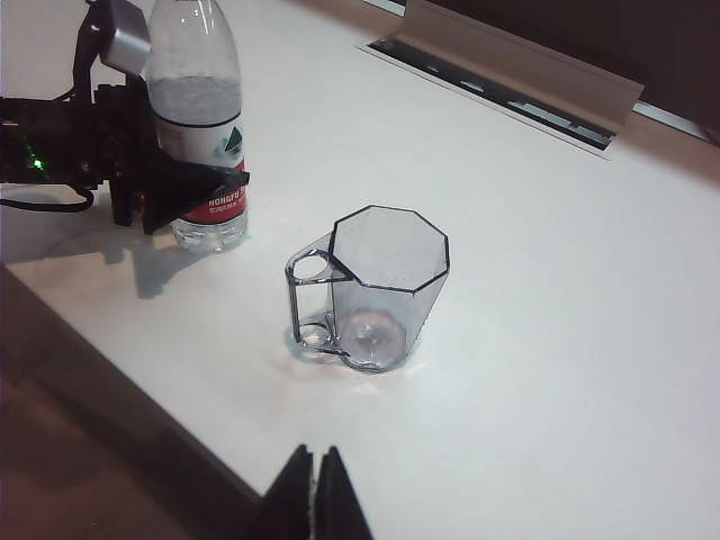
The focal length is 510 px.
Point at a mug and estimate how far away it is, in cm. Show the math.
Position in the image: (386, 255)
Edge pixels: (326, 352), (397, 209)
Size in the image = sqrt((397 - 326)^2 + (352 - 209)^2) = 160 px
Real size: about 12.0 cm
Depth = focal length * real size / size in the image = 510 * 12.0 / 160 = 38.2 cm
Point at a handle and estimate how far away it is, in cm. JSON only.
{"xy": [331, 275], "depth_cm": 31.8}
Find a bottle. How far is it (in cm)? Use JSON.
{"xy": [194, 68], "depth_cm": 32.4}
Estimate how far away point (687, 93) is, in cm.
68.0
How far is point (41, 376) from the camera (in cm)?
119.7
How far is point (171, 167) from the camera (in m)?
0.36
